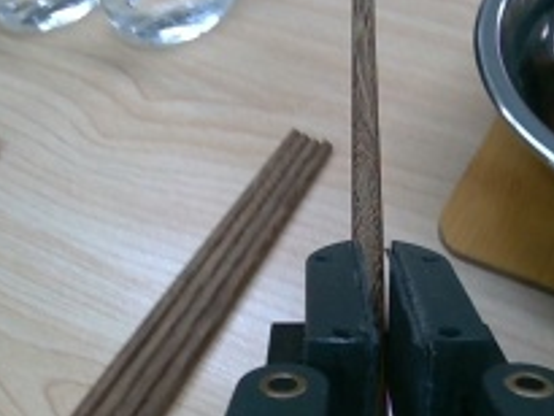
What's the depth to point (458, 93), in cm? 22.7 centimeters
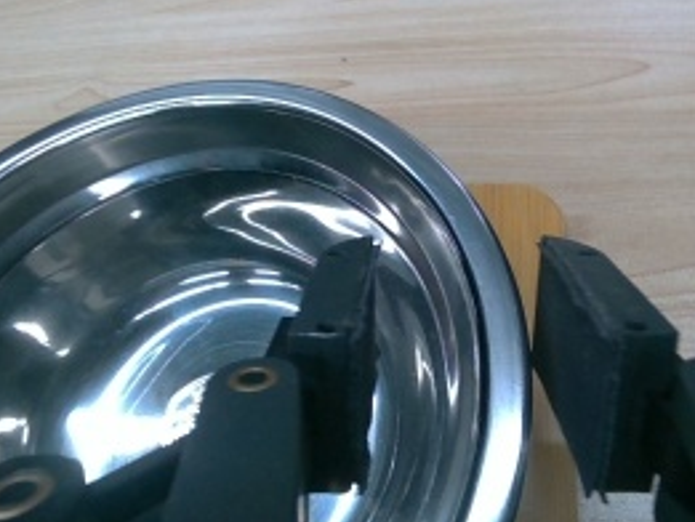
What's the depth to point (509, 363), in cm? 8.8 centimeters
